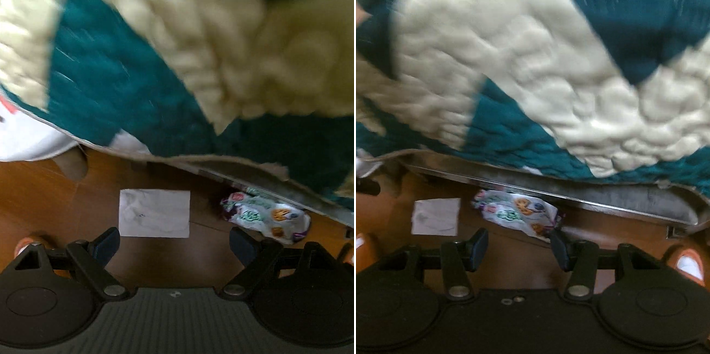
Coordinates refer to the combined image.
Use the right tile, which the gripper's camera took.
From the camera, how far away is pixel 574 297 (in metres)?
0.053

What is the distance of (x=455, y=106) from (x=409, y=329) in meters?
0.128

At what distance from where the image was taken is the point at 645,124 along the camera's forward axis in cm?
9.6

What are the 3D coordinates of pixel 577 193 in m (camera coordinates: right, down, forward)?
(0.063, 0.023, 0.285)

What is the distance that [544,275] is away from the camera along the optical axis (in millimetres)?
338

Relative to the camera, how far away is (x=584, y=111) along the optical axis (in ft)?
0.336

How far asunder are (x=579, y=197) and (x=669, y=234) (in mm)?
224

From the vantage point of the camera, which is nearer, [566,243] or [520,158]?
[566,243]

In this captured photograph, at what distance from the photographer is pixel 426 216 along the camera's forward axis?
42.0 cm

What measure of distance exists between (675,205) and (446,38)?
337 mm

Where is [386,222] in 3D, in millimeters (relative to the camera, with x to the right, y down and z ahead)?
(-389, 120, 430)

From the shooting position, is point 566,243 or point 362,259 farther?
point 362,259

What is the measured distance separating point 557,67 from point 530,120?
0.043 meters

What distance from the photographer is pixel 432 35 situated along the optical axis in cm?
7.6

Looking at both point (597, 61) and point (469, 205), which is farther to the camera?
point (469, 205)

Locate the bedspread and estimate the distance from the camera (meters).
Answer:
[551,81], 0.091 meters

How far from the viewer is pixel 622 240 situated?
344 mm

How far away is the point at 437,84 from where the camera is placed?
108 millimetres
